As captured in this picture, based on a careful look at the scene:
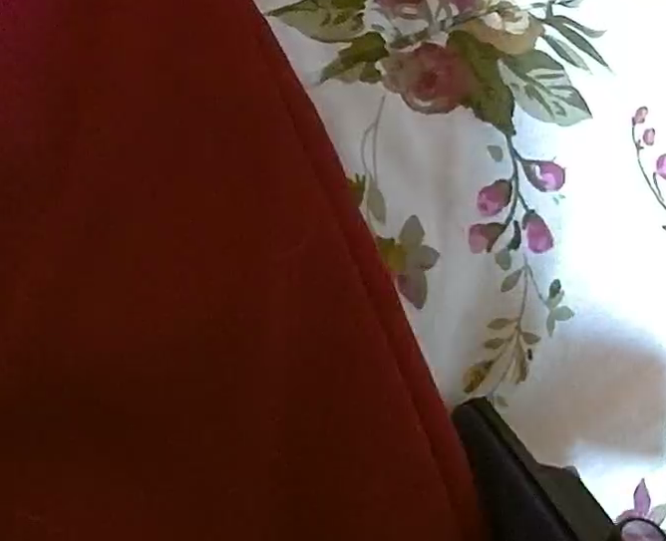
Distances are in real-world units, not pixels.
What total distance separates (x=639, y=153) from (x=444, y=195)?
5.4 cm

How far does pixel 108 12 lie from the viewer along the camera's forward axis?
0.109 meters

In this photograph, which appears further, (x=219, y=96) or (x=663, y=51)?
(x=663, y=51)

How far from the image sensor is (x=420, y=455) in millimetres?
98

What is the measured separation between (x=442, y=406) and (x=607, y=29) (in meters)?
0.107

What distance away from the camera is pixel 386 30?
0.129 m

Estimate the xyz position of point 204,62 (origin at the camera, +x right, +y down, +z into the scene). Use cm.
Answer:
(-2.3, -3.9, 10.9)

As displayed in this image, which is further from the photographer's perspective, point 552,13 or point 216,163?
point 552,13

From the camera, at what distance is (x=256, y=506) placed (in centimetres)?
9.4

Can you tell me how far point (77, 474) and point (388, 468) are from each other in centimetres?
5.1

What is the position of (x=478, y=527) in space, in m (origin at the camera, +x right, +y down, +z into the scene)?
(0.027, 0.043, 0.097)

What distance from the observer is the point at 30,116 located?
0.327ft

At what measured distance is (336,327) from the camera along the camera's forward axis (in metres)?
0.101

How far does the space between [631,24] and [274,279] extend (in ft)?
0.398

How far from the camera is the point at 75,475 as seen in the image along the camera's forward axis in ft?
0.295

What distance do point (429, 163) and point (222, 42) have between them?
0.156ft

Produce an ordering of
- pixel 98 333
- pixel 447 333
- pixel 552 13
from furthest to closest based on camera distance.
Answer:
1. pixel 552 13
2. pixel 447 333
3. pixel 98 333

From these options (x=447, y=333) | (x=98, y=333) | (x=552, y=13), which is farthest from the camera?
(x=552, y=13)

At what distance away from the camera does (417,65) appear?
0.128m

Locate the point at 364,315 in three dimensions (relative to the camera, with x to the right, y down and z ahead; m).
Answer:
(0.005, 0.007, 0.102)

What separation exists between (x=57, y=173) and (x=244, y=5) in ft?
0.168

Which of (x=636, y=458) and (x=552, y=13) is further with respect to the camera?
(x=552, y=13)

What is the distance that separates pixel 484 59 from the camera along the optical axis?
13.0 centimetres
